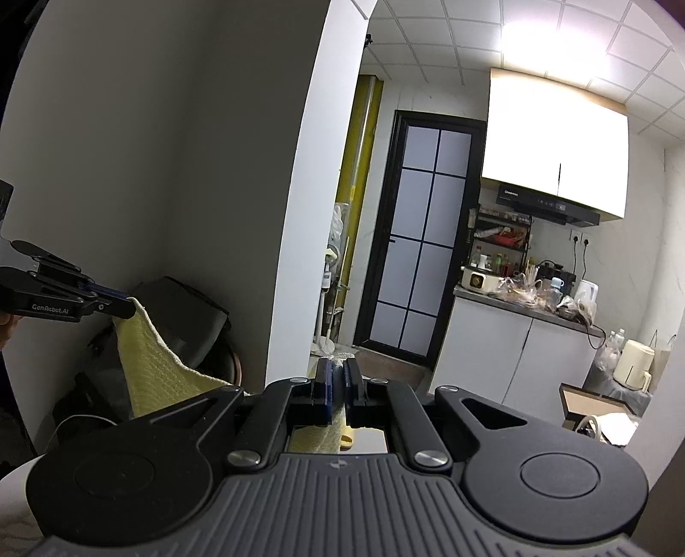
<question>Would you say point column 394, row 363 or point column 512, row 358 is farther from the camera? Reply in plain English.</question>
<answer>Checking point column 394, row 363 against point column 512, row 358, the farther from the camera turns out to be point column 394, row 363.</answer>
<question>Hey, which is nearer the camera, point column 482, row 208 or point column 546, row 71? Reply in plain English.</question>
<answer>Looking at point column 482, row 208 and point column 546, row 71, what sits nearer the lens is point column 546, row 71.</answer>
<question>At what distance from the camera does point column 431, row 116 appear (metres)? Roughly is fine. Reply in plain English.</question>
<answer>The camera's distance to point column 431, row 116 comes out to 2.1 m.</answer>
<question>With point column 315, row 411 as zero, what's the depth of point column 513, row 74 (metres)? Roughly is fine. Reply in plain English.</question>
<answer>The extra depth of point column 513, row 74 over point column 315, row 411 is 1.4 m.</answer>
